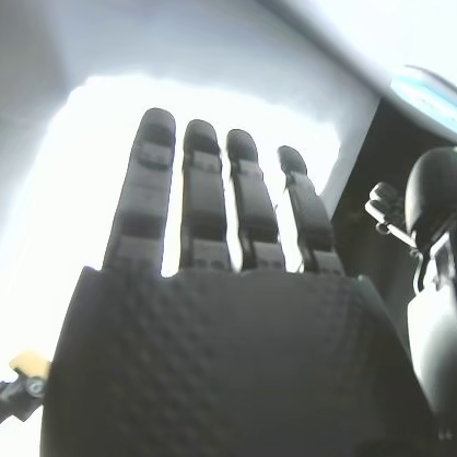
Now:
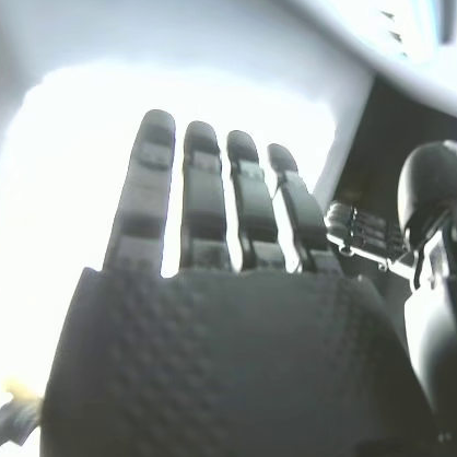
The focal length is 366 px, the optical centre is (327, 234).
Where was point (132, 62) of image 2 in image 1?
[162, 74]
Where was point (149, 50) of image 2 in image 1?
[178, 64]
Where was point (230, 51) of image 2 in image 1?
[250, 70]
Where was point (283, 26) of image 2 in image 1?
[300, 50]
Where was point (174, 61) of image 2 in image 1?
[199, 75]
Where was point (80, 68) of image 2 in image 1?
[116, 75]
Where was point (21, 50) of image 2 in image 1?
[66, 56]
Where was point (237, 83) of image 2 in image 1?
[254, 99]
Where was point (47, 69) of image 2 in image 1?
[87, 74]
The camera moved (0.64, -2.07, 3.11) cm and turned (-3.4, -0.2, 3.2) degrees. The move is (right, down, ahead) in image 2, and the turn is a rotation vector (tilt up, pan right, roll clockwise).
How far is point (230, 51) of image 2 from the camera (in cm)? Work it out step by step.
Match in image 1: (250, 70)
Lens distortion: small
Without the rotation = (250, 70) rotated by (3.4, 0.2, -3.2) degrees = (239, 48)
Shift in x = 239 - 230 = 9 px, too small to triangulate
Depth ~ 54.3 cm
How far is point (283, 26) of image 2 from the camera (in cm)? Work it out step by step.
Match in image 1: (300, 50)
Lens distortion: small
Without the rotation = (300, 50) rotated by (3.4, 0.2, -3.2) degrees = (289, 24)
Shift in x = 289 - 283 = 6 px, too small to triangulate
Depth ~ 61.6 cm
